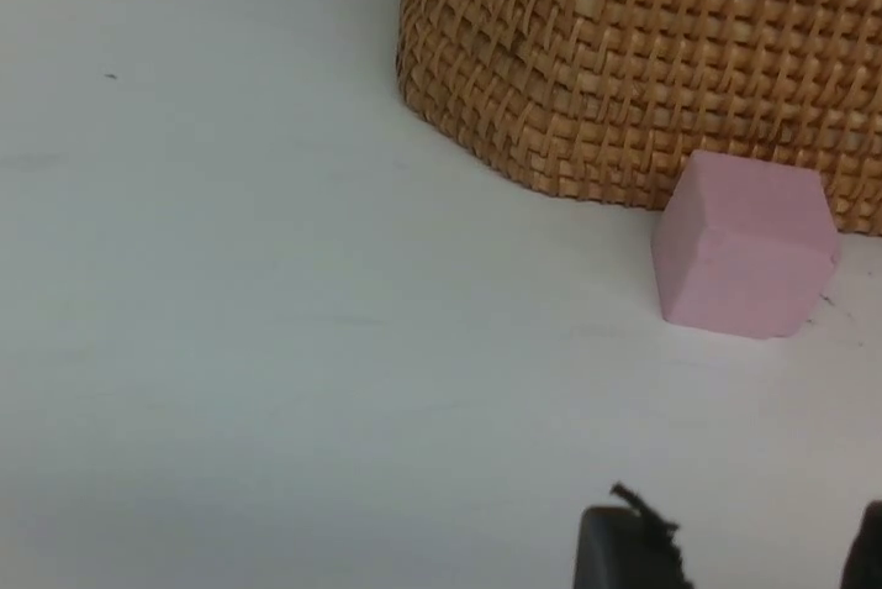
Before I do anything, I need to know how wide the pink cube is.
1: 10.6 centimeters
2: 5.1 centimeters
2: 5.1 centimeters
